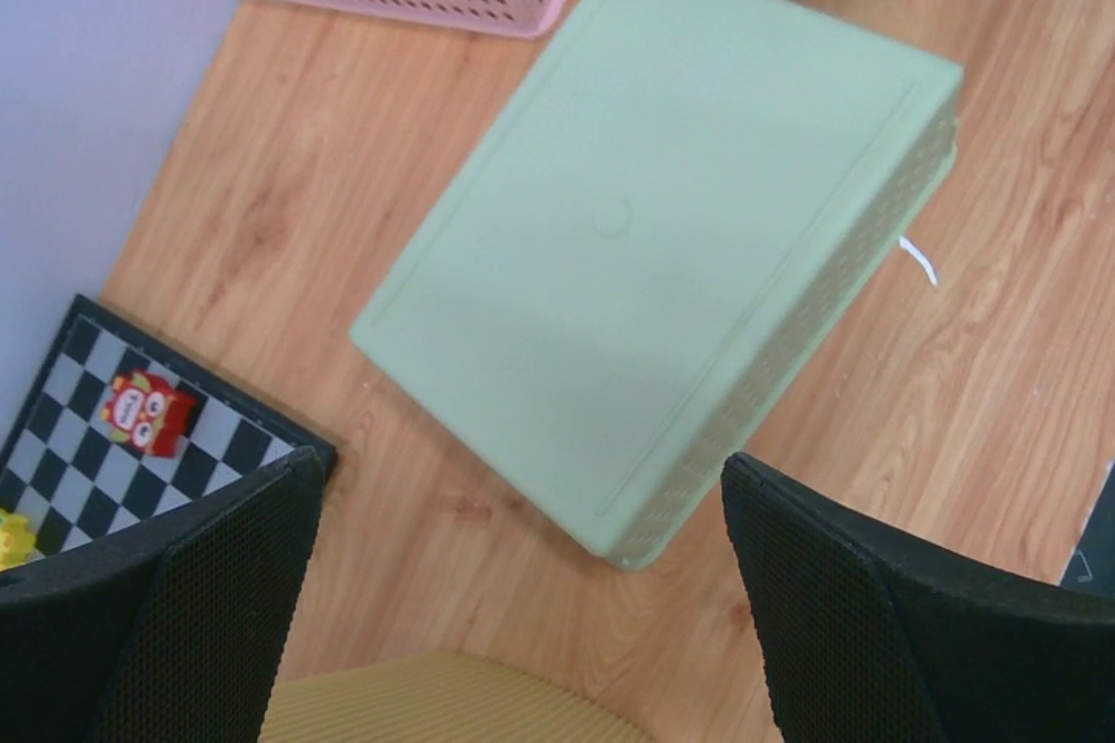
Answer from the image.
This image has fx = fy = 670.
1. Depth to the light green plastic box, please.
Approximately 31.7 cm.
